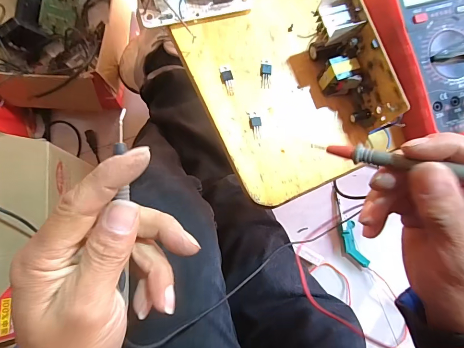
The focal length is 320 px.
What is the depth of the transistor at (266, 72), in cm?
31.6
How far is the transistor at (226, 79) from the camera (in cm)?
31.3
